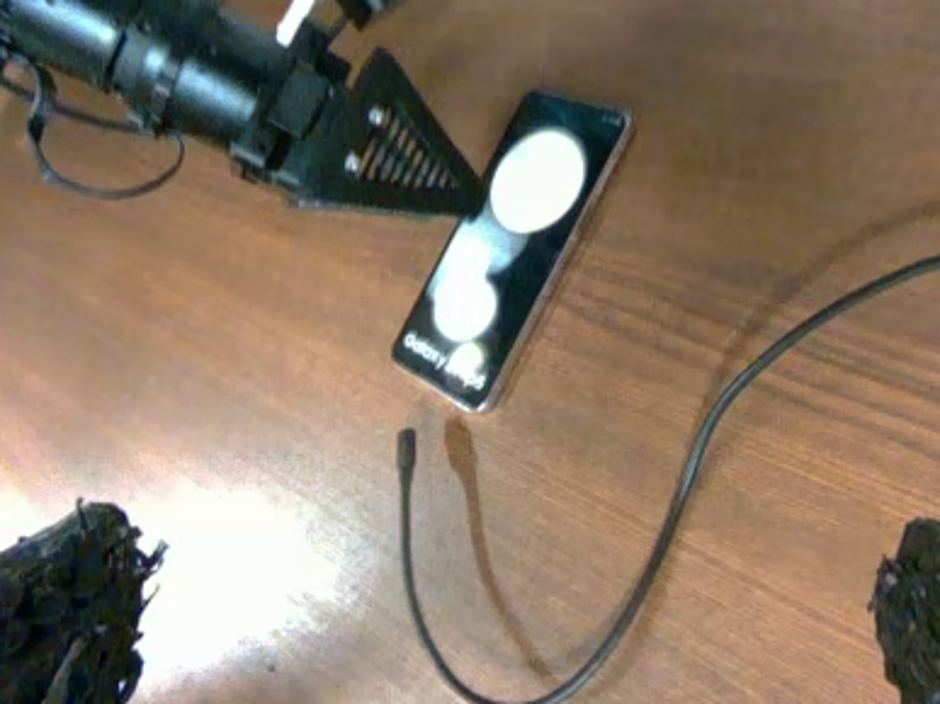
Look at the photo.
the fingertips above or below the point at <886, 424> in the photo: Below.
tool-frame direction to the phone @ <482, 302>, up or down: Down.
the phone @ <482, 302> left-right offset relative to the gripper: 2.1 cm left.
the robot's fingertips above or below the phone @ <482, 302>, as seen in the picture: Below.
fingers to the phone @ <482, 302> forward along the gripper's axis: 27.8 cm.
